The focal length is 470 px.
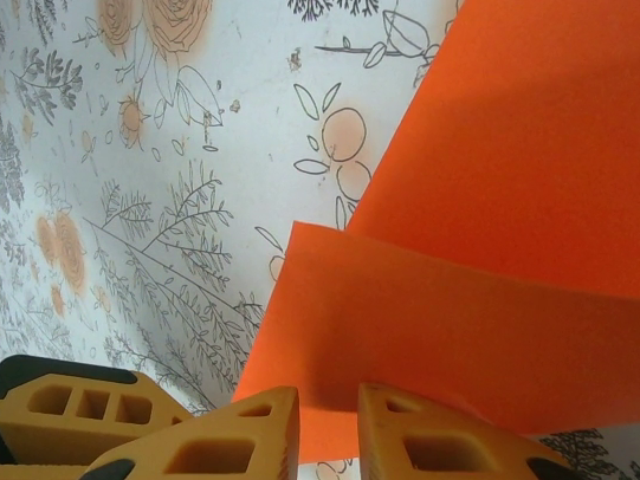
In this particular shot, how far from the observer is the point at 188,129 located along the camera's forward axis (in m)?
0.143

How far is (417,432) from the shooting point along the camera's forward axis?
0.072 m

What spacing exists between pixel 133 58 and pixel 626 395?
0.548 feet

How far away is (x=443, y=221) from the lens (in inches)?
3.08

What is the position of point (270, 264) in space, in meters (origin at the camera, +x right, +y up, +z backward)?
(-0.013, -0.007, -0.127)

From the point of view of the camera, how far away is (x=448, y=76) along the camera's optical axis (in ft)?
0.241

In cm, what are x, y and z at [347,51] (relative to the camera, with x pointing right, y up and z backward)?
(0.6, 3.8, -9.5)

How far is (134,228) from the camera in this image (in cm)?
18.7

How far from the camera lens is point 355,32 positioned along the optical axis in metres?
0.092

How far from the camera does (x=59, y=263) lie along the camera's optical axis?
273 mm

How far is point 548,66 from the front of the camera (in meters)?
0.063

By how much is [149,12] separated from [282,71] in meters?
0.067

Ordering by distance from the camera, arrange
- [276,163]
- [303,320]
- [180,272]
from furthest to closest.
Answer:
1. [180,272]
2. [276,163]
3. [303,320]

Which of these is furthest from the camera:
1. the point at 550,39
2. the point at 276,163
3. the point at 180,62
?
the point at 180,62

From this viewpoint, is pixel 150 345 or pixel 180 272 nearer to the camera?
pixel 180 272

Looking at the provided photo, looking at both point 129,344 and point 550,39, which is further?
point 129,344

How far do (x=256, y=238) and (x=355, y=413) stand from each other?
0.056 metres

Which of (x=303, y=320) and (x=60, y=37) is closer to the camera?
(x=303, y=320)

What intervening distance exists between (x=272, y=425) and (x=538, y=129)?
60 mm

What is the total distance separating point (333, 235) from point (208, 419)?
0.121ft

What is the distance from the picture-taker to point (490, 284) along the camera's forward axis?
0.219ft

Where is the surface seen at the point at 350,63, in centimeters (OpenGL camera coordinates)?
(0.6, 3.6, -9.5)

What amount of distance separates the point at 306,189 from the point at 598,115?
6.5 centimetres
